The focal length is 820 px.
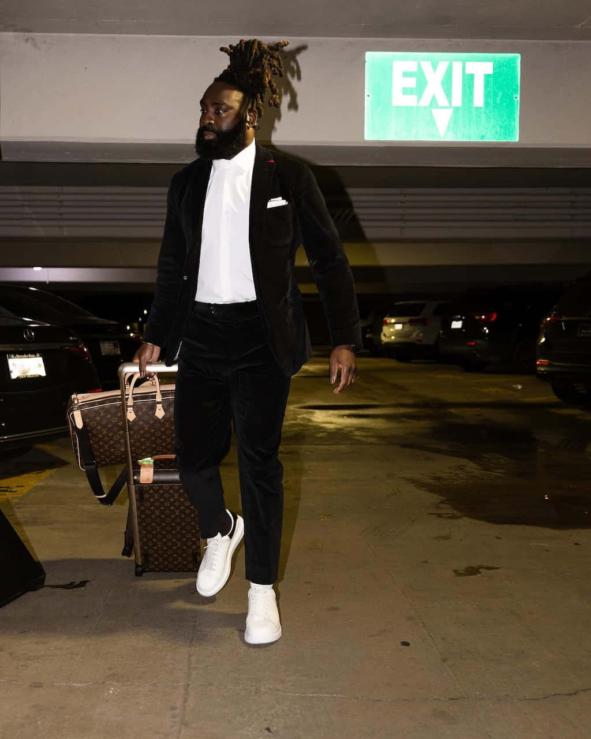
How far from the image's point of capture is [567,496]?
213 inches

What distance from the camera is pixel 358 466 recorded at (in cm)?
644

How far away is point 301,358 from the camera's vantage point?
9.91 ft

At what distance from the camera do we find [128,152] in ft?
19.9

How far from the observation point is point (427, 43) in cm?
562

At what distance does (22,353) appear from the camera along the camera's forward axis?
5.75 m

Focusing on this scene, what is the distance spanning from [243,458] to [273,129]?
3.51 meters

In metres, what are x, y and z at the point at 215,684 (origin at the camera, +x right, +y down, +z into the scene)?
(-0.25, 0.99, 2.59)

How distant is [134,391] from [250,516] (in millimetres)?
862

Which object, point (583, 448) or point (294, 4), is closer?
point (294, 4)

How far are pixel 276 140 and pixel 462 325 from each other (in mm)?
10713

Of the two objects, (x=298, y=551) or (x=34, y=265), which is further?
(x=34, y=265)

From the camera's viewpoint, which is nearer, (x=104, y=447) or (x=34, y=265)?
(x=104, y=447)

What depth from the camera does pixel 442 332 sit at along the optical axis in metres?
16.5

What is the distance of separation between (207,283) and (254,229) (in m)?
0.27

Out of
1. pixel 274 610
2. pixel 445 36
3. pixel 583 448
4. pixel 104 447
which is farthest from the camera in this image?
pixel 583 448

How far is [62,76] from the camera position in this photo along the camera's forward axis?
18.5ft

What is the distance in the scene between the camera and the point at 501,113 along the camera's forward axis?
19.1ft

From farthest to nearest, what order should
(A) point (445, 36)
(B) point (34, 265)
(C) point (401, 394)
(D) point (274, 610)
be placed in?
1. (B) point (34, 265)
2. (C) point (401, 394)
3. (A) point (445, 36)
4. (D) point (274, 610)

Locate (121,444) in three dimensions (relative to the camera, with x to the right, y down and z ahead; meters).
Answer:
(-0.78, 0.34, 3.66)

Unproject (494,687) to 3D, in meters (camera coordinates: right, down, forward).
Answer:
(0.63, 1.00, 2.58)

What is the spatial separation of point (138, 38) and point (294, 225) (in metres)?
3.29

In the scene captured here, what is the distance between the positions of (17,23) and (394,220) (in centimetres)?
842
